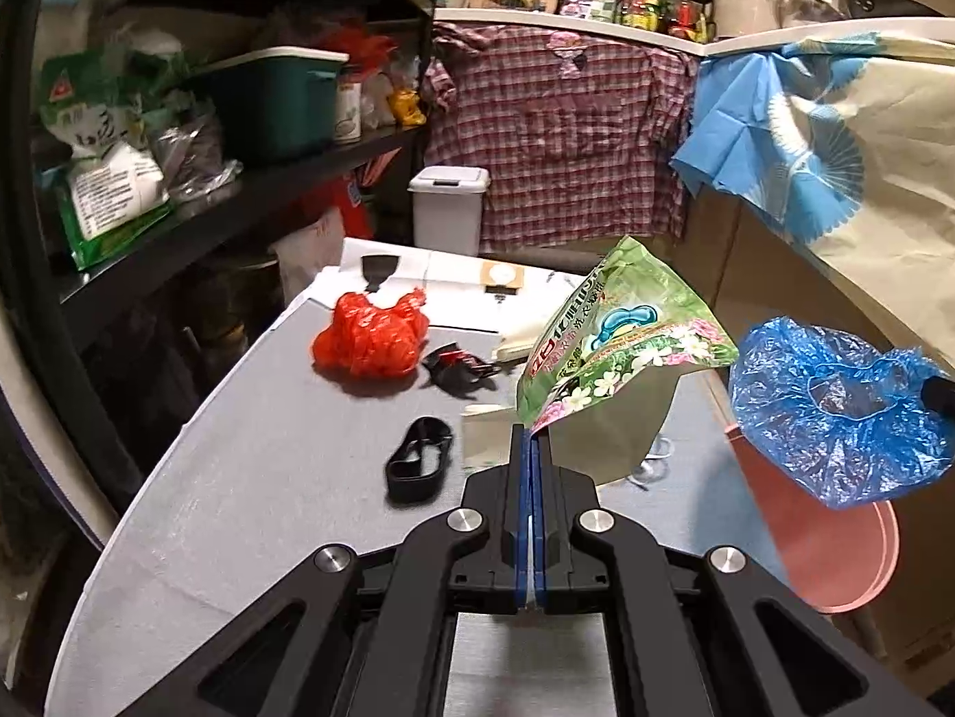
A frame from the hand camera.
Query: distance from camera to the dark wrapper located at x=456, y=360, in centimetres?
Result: 37.2 centimetres
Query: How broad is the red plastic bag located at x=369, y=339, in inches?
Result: 3.0 inches
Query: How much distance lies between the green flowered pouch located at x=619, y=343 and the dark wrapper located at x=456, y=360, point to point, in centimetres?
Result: 27.1 centimetres
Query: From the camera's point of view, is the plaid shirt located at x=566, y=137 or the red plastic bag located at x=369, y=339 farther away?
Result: The plaid shirt
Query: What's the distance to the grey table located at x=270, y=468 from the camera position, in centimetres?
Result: 25.7 centimetres
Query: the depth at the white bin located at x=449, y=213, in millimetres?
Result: 1034 millimetres
